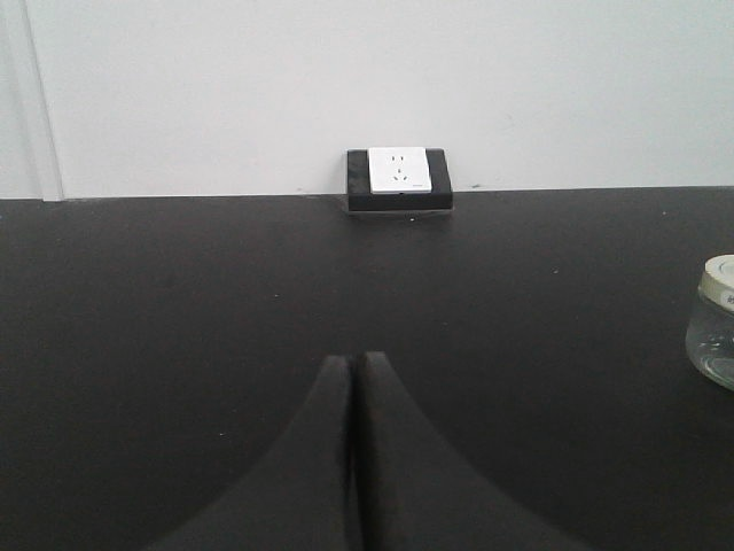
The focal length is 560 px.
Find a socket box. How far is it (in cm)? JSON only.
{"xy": [400, 175], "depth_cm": 79.2}
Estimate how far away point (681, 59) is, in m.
0.813
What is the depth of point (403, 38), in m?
0.784
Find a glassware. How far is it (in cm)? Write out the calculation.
Pixel: (713, 333)
Opposite edges: (709, 258), (709, 379)
Span in the image = 379 - 258 = 121 px
Physical span ≈ 8.6 cm
Distance = focal length × physical span / span in the image = 560 × 8.6 / 121 = 39.8 cm
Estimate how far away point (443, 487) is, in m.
0.070
